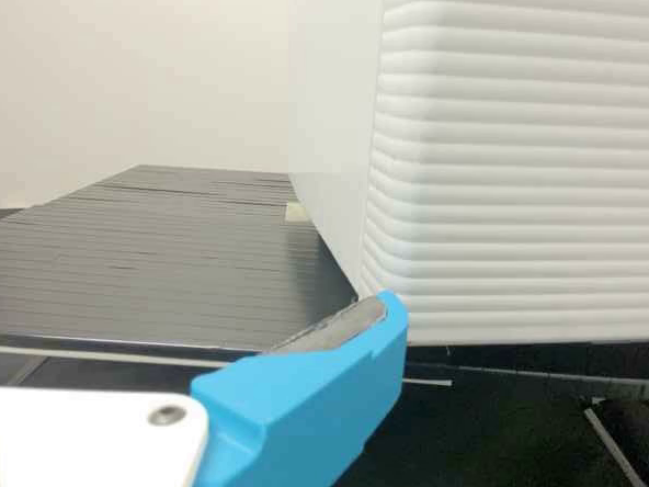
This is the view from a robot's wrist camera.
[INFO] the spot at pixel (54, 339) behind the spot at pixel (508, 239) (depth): 9.7 centimeters
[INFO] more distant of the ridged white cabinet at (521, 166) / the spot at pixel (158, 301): The spot at pixel (158, 301)
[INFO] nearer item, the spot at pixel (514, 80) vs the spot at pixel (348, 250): The spot at pixel (514, 80)
